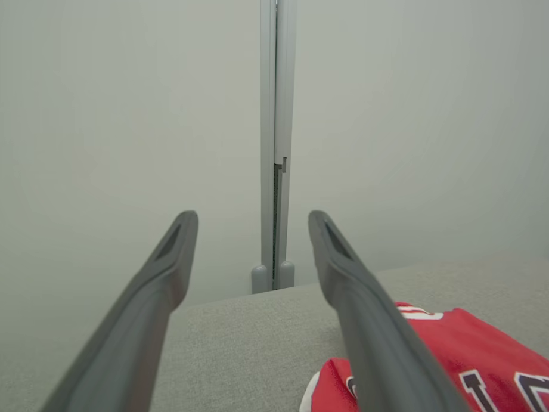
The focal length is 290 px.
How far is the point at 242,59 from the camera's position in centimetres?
54.0

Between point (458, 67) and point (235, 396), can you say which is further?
point (458, 67)

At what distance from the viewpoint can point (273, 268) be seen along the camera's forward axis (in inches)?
28.93

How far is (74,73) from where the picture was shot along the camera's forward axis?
1.530 ft

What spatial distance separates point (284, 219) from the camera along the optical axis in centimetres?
68.0

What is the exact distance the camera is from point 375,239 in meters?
0.774

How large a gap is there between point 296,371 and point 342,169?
483mm

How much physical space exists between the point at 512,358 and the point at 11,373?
0.433 metres

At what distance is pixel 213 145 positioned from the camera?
57.4 centimetres

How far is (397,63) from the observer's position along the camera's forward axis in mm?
629

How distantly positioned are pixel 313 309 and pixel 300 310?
0.68 inches

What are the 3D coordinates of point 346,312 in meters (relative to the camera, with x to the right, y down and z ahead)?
(0.018, 0.027, 0.074)

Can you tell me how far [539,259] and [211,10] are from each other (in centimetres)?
73.2

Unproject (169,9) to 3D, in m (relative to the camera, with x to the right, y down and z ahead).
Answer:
(-0.180, -0.338, 0.480)

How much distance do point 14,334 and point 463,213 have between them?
1131mm

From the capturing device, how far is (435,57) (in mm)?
647

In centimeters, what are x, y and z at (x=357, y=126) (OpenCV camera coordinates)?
(18.4, -17.7, 65.2)

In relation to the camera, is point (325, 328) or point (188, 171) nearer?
point (325, 328)

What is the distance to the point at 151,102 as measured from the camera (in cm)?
51.6

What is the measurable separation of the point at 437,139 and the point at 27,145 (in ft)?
2.839

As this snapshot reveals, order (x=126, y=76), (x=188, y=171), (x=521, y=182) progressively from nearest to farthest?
(x=126, y=76) < (x=188, y=171) < (x=521, y=182)

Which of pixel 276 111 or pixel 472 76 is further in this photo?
pixel 472 76

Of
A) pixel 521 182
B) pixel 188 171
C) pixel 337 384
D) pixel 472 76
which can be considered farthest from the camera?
pixel 521 182
